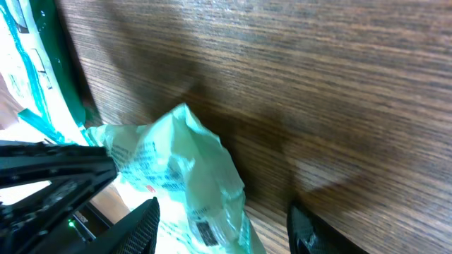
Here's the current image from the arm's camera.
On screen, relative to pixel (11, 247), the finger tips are higher.
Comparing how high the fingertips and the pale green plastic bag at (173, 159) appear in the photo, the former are lower.
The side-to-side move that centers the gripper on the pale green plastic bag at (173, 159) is 20 mm to the left.
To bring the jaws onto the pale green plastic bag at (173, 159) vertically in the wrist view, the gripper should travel 22 mm up.
